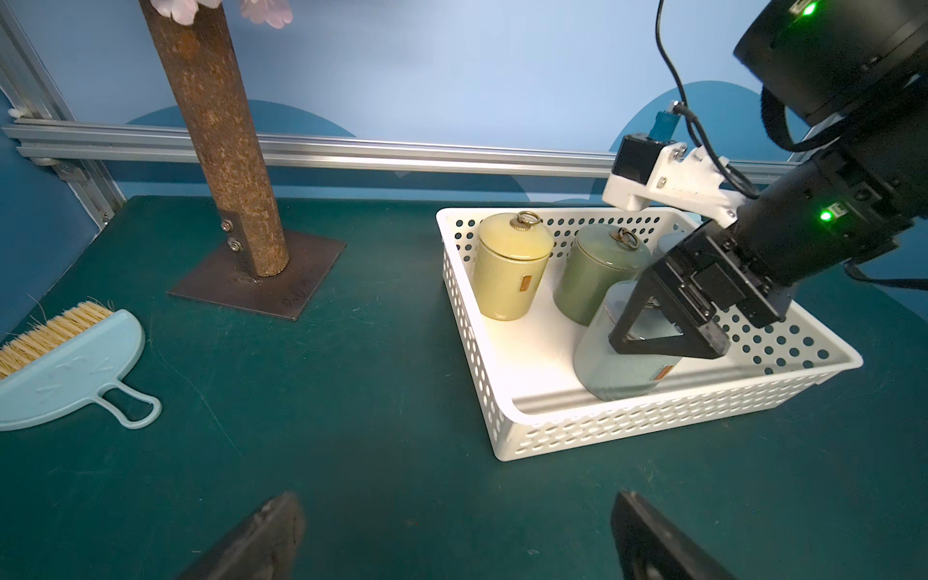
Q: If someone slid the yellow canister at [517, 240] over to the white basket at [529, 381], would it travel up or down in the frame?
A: Down.
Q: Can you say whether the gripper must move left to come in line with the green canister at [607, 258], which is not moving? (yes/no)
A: No.
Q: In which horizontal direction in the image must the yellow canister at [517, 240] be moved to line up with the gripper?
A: Left.
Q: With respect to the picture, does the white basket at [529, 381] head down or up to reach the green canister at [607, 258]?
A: Up.
